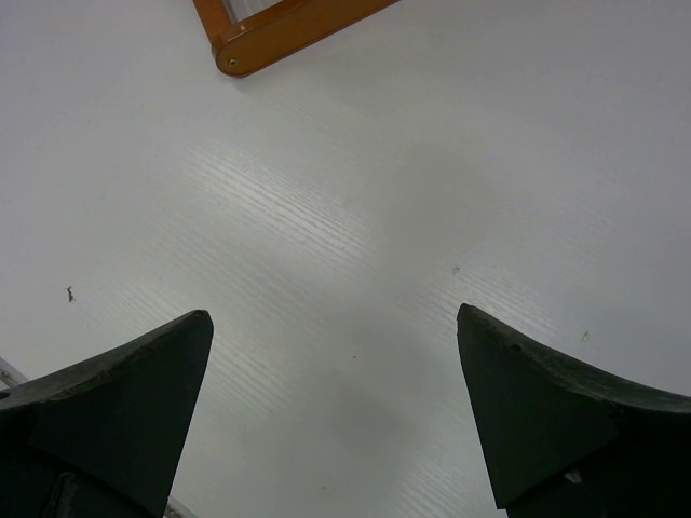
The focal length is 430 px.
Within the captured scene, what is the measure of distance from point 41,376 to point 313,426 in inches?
8.44

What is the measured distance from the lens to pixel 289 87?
32.5 centimetres

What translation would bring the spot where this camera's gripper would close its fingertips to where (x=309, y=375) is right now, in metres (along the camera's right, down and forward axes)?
(-0.021, 0.058, 0.143)

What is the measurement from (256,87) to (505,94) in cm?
18.6

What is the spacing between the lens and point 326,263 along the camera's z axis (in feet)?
0.989

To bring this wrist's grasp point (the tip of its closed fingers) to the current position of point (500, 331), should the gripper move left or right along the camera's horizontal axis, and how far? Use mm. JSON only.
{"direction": "right", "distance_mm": 46}

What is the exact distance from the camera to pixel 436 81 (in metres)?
0.309

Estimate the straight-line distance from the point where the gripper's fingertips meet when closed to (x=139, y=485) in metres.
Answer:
0.074

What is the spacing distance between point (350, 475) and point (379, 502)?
0.025 meters

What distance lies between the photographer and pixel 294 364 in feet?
0.967

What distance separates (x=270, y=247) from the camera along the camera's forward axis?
0.309 m

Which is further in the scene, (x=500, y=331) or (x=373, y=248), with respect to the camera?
(x=373, y=248)

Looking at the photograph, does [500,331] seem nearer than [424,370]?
Yes

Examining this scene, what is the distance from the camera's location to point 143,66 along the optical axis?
1.137 feet

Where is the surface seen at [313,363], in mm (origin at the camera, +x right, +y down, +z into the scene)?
(-23, 69, 293)

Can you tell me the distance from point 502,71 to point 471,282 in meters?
0.153

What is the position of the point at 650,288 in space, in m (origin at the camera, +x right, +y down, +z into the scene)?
(0.193, 0.017, 0.269)

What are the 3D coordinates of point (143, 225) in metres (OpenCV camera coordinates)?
(-0.157, -0.029, 0.326)

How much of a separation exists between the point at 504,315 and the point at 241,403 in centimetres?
18.9

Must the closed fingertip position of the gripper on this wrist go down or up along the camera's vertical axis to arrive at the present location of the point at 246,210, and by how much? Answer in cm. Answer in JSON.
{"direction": "up", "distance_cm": 5.7}

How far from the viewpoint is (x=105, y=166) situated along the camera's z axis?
0.338 meters

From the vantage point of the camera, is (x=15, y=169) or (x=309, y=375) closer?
(x=309, y=375)

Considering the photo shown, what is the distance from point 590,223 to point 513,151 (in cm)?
7.0

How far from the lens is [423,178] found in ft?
0.984

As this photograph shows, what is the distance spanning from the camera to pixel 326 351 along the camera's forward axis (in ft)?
0.961

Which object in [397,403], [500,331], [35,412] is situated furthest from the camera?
[397,403]

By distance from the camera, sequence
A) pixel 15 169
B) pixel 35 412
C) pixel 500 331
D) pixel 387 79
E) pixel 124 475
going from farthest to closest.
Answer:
pixel 15 169 > pixel 387 79 > pixel 500 331 > pixel 124 475 > pixel 35 412
